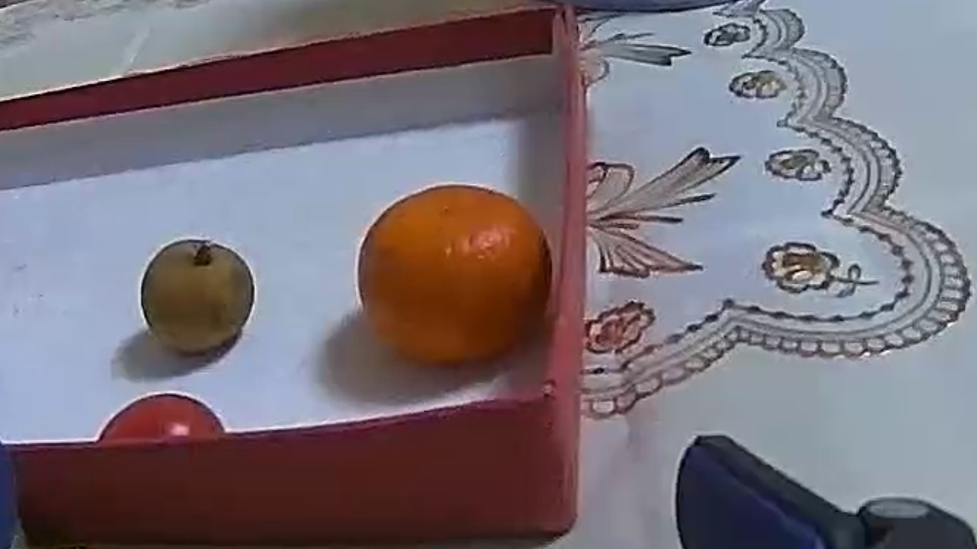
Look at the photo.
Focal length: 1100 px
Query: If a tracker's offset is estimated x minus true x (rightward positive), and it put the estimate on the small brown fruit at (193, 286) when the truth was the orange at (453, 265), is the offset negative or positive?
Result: negative
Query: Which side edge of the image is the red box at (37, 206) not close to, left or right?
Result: right
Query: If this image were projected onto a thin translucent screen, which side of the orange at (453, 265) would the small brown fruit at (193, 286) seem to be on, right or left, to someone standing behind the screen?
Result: right
